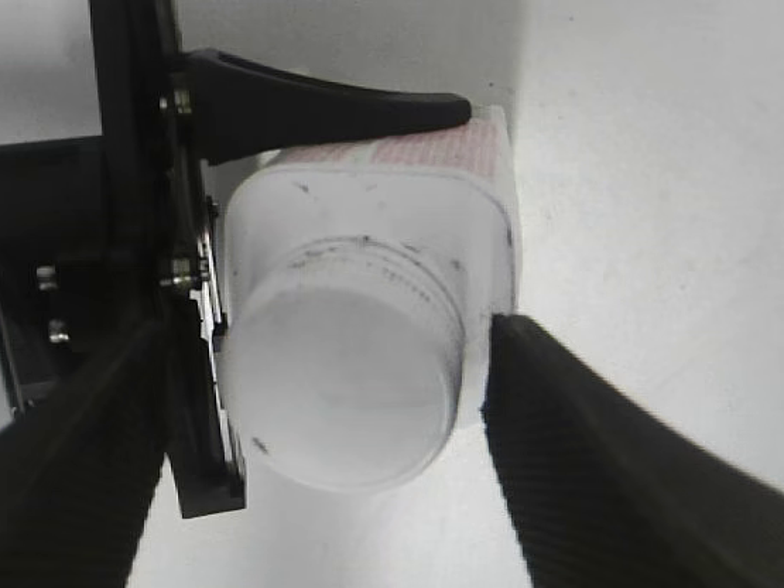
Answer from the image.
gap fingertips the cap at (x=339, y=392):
1.4 cm.
